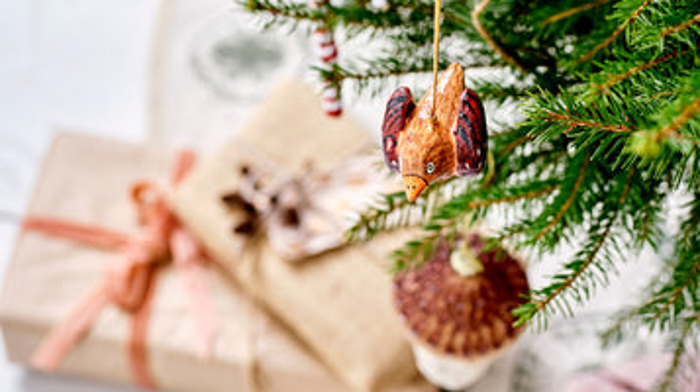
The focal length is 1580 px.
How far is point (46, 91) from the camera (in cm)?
119.2
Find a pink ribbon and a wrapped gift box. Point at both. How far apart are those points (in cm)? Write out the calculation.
Pink ribbon: at (132, 275), depth ≈ 97.7 cm
Wrapped gift box: at (318, 281), depth ≈ 94.3 cm
Difference across the image ≈ 11.7 cm
Depth difference = 97.7 - 94.3 = 3.4 cm
Total distance = √(difference across the image² + depth difference²) = √(11.7² + 3.4²) = 12.2 cm
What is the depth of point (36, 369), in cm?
101.8
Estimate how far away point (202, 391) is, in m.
0.991
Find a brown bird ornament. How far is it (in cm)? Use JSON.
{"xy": [436, 134], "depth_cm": 62.2}
